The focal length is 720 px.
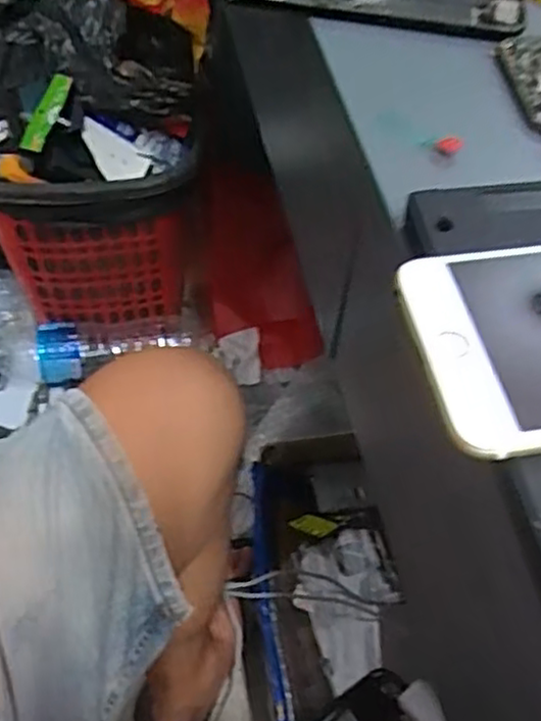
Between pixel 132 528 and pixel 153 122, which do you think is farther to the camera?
pixel 153 122

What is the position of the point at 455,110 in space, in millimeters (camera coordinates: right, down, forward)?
(83, -111, 330)

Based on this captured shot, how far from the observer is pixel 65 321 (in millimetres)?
1052

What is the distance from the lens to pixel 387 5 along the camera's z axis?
0.38m

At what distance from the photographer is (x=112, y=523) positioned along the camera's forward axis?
418 mm

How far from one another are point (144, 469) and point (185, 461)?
27 mm

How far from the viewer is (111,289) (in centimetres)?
101.3

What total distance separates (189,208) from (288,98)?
17.6 centimetres

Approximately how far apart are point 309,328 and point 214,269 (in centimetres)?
15.6

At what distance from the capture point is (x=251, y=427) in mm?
931

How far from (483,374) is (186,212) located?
2.393ft

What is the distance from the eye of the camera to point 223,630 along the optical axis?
31.12 inches

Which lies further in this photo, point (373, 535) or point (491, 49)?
point (373, 535)

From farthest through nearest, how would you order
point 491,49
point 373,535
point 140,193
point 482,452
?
point 140,193 → point 373,535 → point 491,49 → point 482,452

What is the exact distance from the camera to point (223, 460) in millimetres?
484

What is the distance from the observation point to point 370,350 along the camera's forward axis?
0.88 m

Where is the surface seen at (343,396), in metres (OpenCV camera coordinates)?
(0.088, 0.045, 0.874)

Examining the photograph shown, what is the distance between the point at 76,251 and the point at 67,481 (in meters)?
0.57

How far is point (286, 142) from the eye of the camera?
862 mm

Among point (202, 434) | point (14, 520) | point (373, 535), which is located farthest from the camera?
point (373, 535)

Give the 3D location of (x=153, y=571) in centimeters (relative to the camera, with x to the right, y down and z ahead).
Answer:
(-7.3, 13.2, 44.1)

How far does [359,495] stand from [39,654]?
1.465 feet
